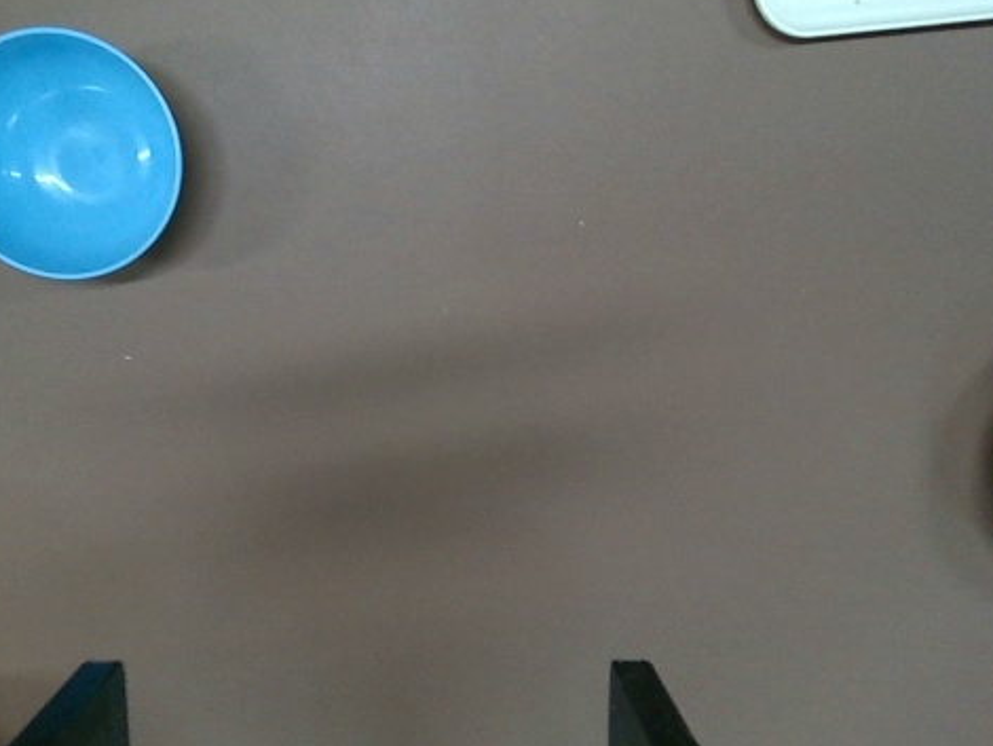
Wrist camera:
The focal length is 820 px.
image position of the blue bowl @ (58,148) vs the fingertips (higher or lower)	Higher
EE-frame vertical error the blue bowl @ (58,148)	Up: 16.5 cm
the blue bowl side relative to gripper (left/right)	Left
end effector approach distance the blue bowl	34.2 cm
